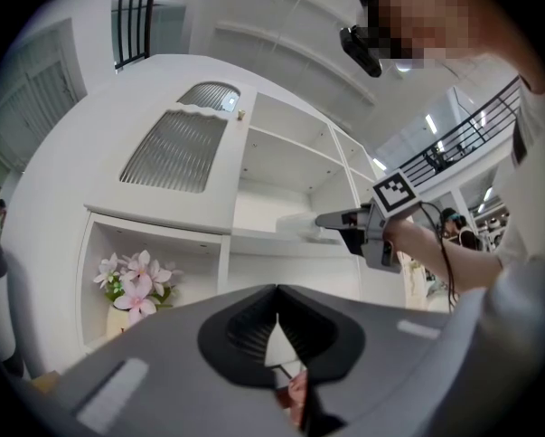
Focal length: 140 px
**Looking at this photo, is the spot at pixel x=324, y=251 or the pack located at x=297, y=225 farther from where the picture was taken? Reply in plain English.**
Measured from the camera, the farther of the spot at pixel x=324, y=251 and the pack located at x=297, y=225 is the spot at pixel x=324, y=251.

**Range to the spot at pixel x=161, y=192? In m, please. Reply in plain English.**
The spot at pixel x=161, y=192 appears at a camera distance of 0.197 m.

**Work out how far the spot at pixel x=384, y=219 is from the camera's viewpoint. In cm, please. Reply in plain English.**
The depth of the spot at pixel x=384, y=219 is 17.4 cm.

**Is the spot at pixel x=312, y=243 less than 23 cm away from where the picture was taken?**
no

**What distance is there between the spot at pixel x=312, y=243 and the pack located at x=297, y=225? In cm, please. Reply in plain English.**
distance from the spot at pixel x=312, y=243 to the pack located at x=297, y=225 is roughly 5.7 cm

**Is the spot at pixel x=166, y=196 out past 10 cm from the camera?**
yes

